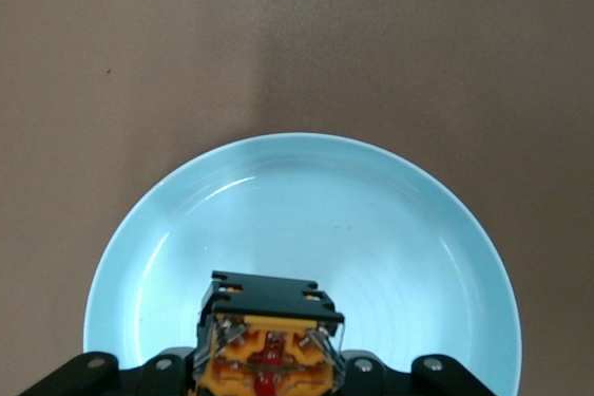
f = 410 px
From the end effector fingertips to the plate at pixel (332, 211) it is 6.1 centimeters.
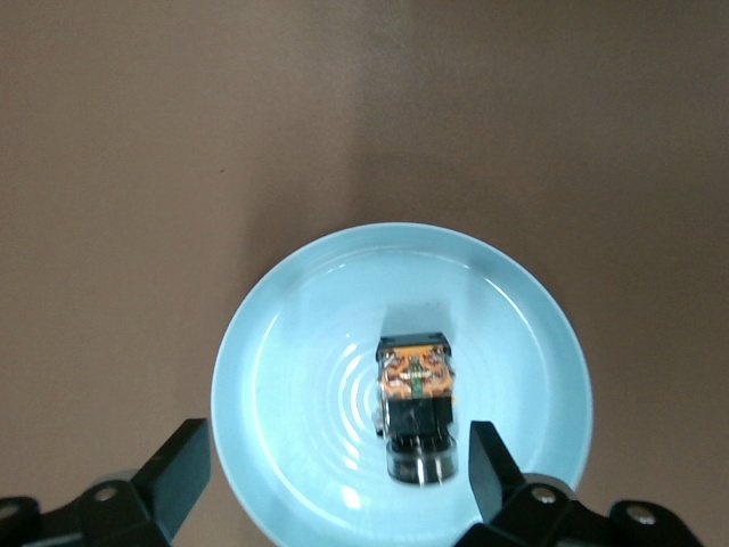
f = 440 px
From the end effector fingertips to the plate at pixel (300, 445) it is 7.5 centimeters.
